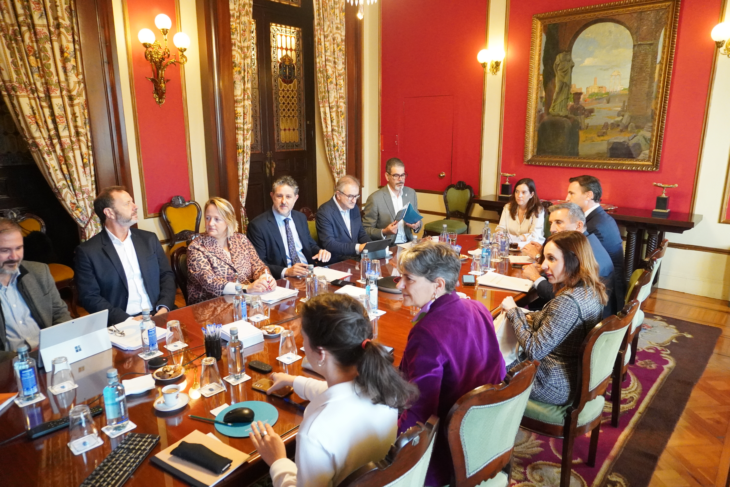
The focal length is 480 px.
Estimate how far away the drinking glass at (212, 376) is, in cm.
173.9
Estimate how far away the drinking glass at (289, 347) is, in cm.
199.3
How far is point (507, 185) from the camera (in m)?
6.086
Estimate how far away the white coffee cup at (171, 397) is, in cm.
159.4
